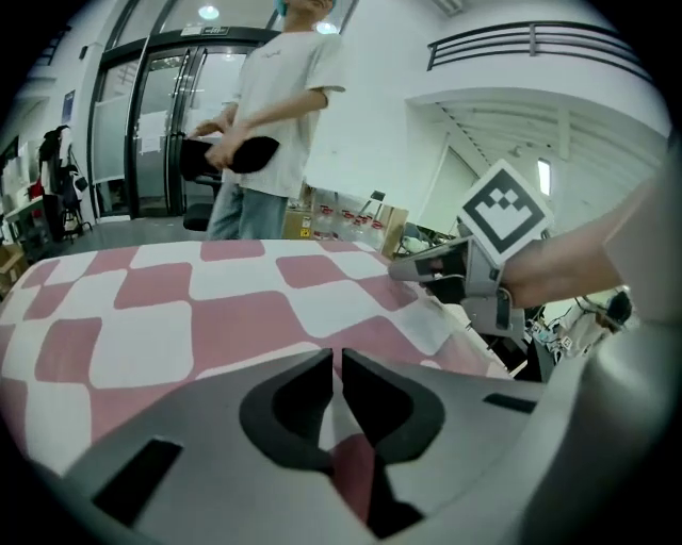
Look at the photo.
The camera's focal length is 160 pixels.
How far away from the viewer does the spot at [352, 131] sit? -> 170.5 centimetres.
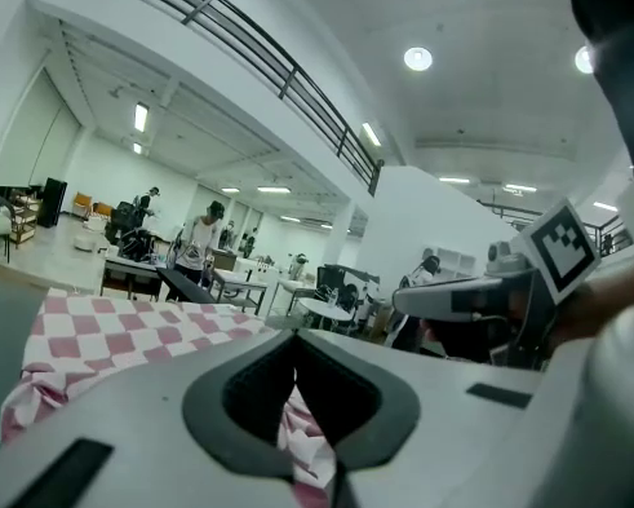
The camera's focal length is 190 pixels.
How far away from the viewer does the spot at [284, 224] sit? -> 630.1 centimetres.
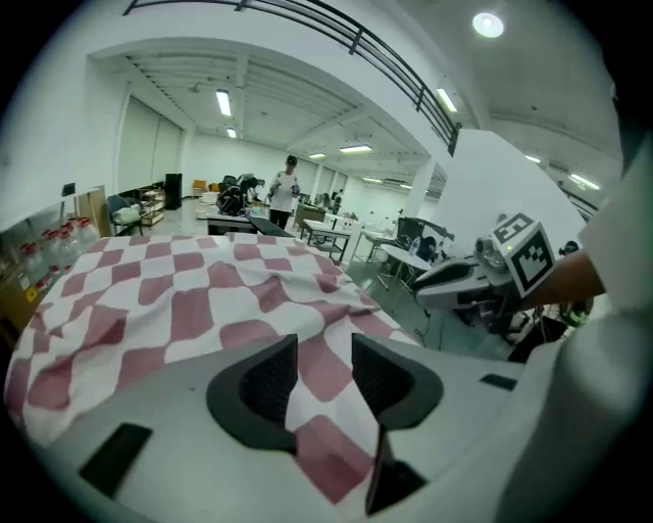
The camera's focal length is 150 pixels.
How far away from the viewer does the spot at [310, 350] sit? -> 20.4 centimetres.
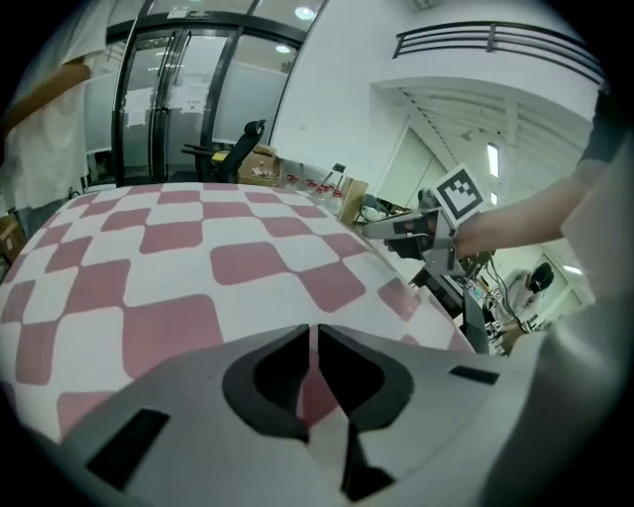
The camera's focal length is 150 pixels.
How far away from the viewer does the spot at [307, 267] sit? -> 15.4 centimetres.
